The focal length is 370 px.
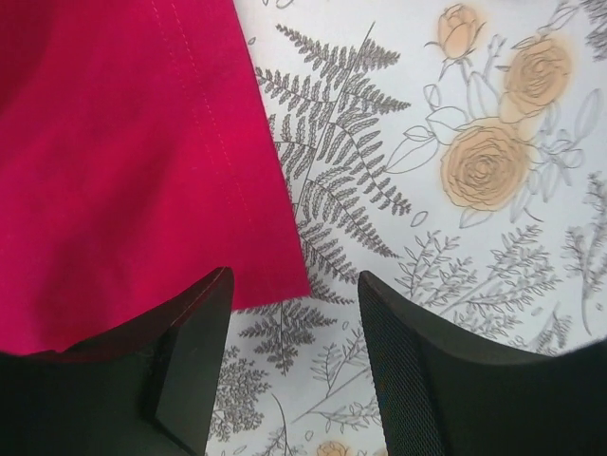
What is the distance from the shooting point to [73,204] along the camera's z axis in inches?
6.12

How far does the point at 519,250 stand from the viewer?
0.581 feet

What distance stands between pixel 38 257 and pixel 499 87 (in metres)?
0.21

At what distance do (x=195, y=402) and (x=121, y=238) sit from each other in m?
0.09

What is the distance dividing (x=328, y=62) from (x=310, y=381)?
15.2cm

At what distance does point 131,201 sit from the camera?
0.16m

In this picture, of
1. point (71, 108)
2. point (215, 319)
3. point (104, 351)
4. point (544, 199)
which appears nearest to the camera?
point (104, 351)

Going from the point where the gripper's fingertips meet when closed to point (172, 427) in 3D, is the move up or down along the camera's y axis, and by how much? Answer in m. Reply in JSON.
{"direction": "down", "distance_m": 0.024}

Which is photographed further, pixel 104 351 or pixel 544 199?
pixel 544 199

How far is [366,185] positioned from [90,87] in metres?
0.12

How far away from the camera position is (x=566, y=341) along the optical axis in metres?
0.20

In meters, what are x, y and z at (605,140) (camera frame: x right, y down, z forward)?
(0.137, -0.040, 0.163)

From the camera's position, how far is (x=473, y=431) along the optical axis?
0.06 metres

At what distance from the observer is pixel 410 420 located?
79 millimetres

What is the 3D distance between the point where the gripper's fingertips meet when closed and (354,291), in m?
0.04

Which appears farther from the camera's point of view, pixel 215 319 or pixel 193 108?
pixel 193 108

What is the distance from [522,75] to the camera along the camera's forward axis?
0.500ft

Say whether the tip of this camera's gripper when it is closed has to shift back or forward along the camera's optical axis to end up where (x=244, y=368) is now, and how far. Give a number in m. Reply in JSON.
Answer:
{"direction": "forward", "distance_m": 0.038}

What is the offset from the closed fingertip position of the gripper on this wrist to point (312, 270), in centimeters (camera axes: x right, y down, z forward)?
(0.9, 0.0, 2.4)

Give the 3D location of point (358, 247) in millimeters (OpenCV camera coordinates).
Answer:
(29, 7, 171)

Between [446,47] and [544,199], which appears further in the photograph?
[544,199]

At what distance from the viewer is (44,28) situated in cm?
13.3

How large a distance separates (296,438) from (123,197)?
15.6 centimetres

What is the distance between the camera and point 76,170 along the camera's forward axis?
0.494ft

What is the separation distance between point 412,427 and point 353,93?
0.12 meters

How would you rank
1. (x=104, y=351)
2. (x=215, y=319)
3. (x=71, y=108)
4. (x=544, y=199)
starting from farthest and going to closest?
(x=544, y=199), (x=71, y=108), (x=215, y=319), (x=104, y=351)

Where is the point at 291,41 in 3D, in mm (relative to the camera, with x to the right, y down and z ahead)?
(-2, -73, 143)
